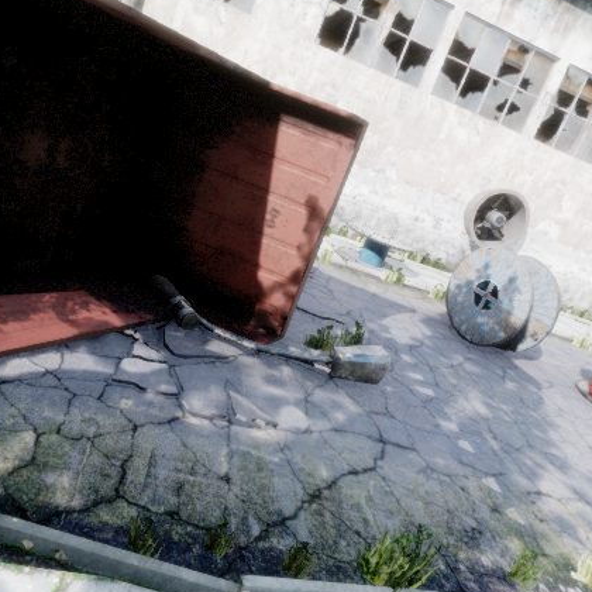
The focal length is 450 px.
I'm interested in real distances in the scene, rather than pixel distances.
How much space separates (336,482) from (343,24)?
2935cm

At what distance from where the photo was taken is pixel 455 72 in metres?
28.0

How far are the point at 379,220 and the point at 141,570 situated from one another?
13.9 metres

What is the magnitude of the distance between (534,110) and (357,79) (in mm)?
6327

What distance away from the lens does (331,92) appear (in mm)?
13594

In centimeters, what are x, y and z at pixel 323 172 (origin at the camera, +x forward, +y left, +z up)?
(551, -34, 156)

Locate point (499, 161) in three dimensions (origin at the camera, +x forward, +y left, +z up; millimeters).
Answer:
(15159, -7047, 4700)

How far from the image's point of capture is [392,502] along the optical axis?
4.29m

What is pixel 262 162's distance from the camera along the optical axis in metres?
5.56

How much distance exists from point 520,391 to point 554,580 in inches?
172

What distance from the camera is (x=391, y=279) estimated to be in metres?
11.9

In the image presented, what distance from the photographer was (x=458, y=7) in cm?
1306

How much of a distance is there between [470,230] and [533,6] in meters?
7.30

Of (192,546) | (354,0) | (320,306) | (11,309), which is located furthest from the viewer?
(354,0)

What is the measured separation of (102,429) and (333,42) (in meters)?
28.6

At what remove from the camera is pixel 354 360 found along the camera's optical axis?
5935 mm

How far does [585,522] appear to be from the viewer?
5148 mm

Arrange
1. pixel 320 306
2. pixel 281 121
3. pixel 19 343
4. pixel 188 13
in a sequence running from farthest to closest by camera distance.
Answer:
1. pixel 188 13
2. pixel 320 306
3. pixel 281 121
4. pixel 19 343

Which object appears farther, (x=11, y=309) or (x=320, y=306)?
(x=320, y=306)

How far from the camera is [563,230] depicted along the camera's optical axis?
16504 millimetres

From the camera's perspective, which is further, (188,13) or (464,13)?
(464,13)

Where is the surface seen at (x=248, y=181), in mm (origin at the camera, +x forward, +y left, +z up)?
(5658, 607, 1490)

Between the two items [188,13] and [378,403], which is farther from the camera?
[188,13]
